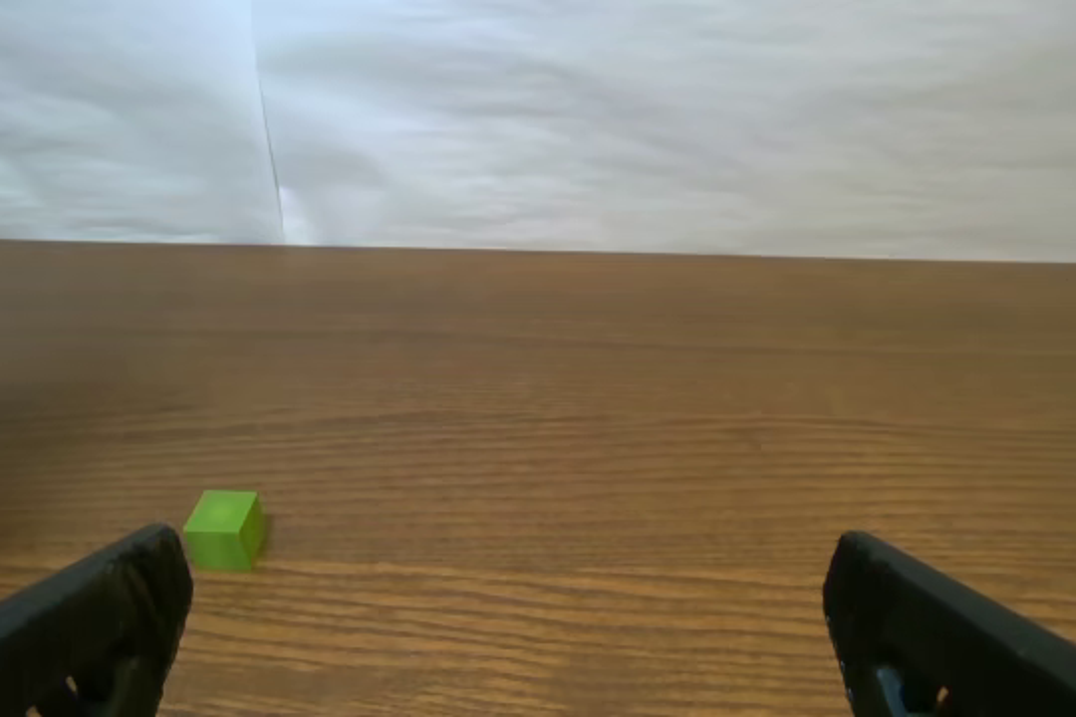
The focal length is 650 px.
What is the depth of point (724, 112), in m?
0.569
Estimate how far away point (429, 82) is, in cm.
56.3
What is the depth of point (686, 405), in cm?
43.2
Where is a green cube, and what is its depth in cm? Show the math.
Position in the image: (226, 528)
Endpoints: (223, 490), (223, 570)
Size in the image = 570 - 490 = 80 px
Actual size ≈ 3.8 cm
Depth = focal length · actual size / size in the image = 650 · 3.8 / 80 = 30.9 cm
